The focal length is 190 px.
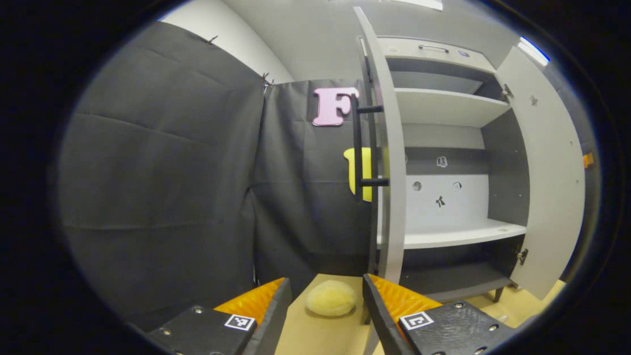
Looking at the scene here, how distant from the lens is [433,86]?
1.812 ft

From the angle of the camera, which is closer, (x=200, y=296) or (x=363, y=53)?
(x=363, y=53)

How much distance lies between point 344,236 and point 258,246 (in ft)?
1.619

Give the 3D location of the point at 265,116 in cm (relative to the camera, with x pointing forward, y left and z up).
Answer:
(114.1, 34.4, 47.2)

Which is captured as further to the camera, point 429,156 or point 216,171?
point 216,171

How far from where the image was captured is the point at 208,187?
0.738m

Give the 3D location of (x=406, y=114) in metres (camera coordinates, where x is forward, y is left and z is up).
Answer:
(0.571, -0.327, 0.270)

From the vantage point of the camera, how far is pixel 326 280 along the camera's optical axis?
0.801 meters

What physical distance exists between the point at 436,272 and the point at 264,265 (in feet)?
2.921

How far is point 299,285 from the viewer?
2.895ft

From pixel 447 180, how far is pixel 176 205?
108.8 centimetres

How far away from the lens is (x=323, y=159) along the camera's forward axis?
960 millimetres

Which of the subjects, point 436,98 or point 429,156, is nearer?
point 436,98

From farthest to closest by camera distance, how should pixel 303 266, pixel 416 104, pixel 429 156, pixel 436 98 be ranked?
pixel 303 266
pixel 429 156
pixel 416 104
pixel 436 98

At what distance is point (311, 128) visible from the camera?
3.391 feet

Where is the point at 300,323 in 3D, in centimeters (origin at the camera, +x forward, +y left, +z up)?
(41.1, 6.2, -54.5)

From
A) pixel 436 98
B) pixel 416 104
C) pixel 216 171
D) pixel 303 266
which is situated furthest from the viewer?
pixel 303 266

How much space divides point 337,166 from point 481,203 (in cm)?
73.6

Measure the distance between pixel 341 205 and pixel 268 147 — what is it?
0.583 metres

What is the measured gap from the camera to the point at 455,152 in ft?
1.895

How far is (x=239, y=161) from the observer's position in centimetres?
94.6

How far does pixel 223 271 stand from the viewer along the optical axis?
69.2 centimetres

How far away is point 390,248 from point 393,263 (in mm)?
18
